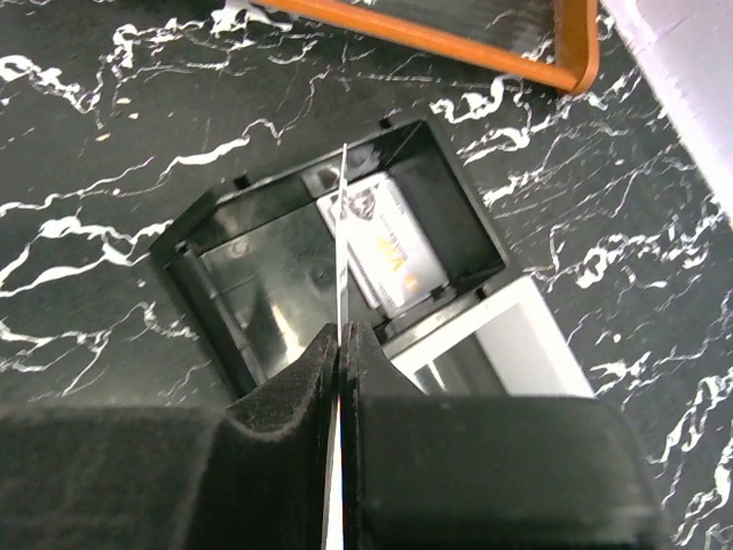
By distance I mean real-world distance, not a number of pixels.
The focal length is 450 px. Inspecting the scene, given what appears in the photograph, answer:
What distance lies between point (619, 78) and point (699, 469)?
1.189 ft

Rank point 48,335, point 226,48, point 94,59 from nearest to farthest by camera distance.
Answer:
point 48,335
point 94,59
point 226,48

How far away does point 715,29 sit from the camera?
40.5 centimetres

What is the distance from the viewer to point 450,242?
1.014ft

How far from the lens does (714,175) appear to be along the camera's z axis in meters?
0.45

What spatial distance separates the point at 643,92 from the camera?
438 millimetres

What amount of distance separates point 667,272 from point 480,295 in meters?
0.26

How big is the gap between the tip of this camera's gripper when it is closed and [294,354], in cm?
15.7

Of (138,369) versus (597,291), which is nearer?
(138,369)

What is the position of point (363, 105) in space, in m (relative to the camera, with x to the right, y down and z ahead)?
(-0.003, -0.133, 0.345)

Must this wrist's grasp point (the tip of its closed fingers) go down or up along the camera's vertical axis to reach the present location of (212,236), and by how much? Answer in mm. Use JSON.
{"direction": "up", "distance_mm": 42}

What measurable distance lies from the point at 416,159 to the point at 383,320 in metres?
0.11

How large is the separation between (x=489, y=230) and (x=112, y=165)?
240mm

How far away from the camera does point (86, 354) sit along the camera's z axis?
0.863ft

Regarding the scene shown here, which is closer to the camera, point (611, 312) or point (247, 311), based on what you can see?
point (247, 311)

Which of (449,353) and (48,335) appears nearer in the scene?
(48,335)

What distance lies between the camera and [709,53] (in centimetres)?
41.5

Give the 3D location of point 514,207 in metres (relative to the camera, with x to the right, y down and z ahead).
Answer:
(0.121, -0.059, 0.370)

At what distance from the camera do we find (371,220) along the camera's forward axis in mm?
319

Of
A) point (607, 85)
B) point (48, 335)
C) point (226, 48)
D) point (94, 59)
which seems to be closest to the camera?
point (48, 335)

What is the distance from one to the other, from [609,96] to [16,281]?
0.50 metres

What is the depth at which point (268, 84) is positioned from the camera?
0.33m

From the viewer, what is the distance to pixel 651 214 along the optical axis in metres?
0.41

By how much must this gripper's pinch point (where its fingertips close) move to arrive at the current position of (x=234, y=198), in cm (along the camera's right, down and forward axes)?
(-5.9, -5.7, 7.9)

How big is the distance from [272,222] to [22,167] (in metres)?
0.15

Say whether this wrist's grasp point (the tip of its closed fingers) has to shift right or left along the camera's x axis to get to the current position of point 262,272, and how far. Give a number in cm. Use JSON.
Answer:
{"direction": "left", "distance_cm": 6.2}

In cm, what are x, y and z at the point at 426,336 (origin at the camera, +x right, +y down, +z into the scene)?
(3.2, 3.1, 24.4)
